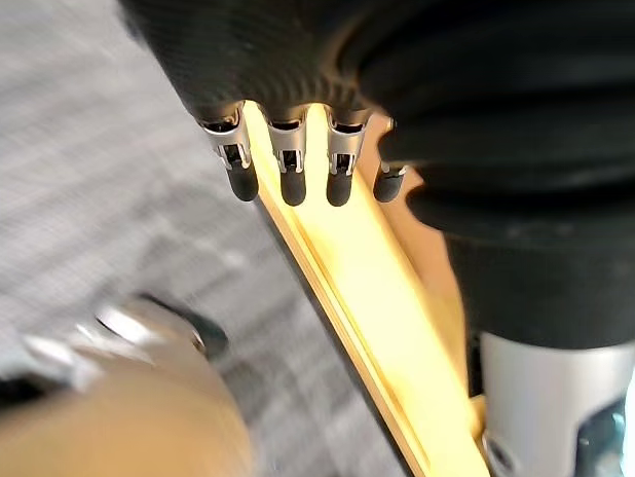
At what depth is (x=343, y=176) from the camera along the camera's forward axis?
0.165 m

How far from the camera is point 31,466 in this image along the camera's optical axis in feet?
0.483

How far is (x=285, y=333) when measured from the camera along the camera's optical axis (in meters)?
0.611

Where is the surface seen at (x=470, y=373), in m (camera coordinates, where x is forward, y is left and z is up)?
(0.069, -0.035, -0.031)

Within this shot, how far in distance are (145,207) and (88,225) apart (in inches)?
3.42

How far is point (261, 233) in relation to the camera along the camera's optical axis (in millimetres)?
625

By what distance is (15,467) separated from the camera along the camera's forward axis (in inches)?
5.66

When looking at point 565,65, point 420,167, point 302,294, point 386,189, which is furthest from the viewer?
point 302,294

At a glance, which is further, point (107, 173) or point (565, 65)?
point (107, 173)

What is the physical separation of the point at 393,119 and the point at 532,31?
28mm

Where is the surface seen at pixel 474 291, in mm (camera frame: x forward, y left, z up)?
(60, -31, -10)

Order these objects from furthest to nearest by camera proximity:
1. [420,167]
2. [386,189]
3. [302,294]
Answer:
[302,294] > [386,189] > [420,167]

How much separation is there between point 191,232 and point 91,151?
8.10 inches

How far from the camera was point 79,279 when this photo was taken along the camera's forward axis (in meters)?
0.499

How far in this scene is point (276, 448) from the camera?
0.569 meters

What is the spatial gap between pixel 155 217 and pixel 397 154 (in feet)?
1.886

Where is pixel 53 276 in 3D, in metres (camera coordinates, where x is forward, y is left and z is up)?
(0.488, 0.404, -0.058)

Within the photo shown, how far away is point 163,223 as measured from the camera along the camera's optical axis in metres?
0.559

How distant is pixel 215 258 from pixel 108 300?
0.575ft

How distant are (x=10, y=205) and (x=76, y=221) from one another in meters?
0.088

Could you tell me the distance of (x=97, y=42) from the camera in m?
0.580

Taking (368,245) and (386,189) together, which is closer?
(386,189)

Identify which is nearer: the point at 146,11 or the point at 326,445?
the point at 146,11
